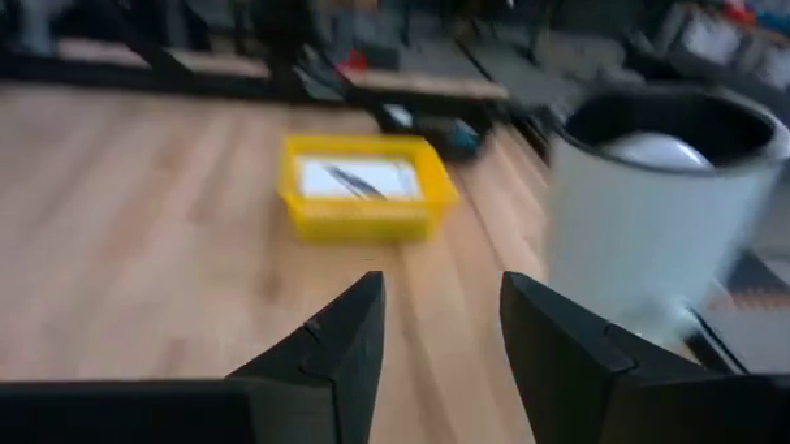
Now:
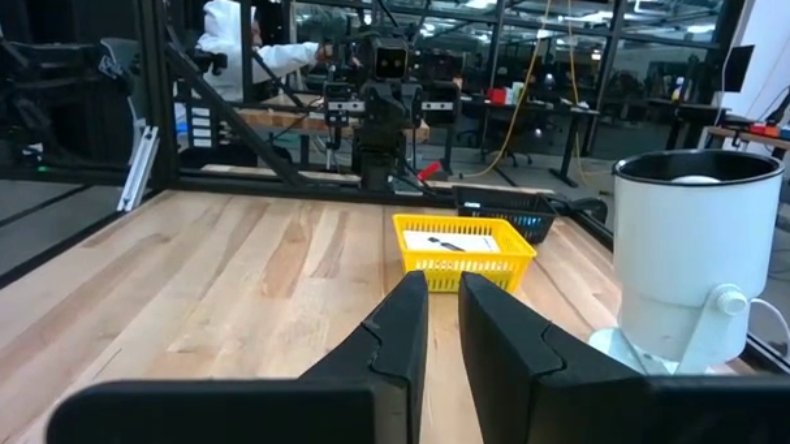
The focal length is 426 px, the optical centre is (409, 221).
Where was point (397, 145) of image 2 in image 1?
[310, 27]
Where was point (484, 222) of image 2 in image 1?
[403, 148]
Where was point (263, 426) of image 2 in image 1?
on the gripper
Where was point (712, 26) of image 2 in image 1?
out of view
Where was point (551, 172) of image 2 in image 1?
[516, 48]
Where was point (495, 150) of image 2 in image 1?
[458, 19]
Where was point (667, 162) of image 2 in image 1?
[629, 104]
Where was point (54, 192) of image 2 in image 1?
out of view
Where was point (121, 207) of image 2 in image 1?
out of view
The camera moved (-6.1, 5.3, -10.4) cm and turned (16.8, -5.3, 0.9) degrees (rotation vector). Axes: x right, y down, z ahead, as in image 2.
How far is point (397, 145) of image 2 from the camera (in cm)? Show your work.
Match in image 1: (310, 27)
Lens distortion: small
Corrected for the turn = (310, 27) rotated by (-16.8, 5.3, -0.9) degrees = (355, 167)
Disparity in x = 355 - 397 = -42 px
Pixels from centre = 355 - 409 = -54 px
Depth = (focal length × move right - pixels from centre × move ahead) / disparity = (426 × (-6.1) - (-54) × (-10.4)) / (-42) = (-2598.6 - 561.6) / (-42) = -3160.2 / (-42) = 75.2 cm
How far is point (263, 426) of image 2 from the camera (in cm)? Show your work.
Match in image 1: it moves with the camera, so can't triangulate
Estimated depth ≈ 3.6 cm
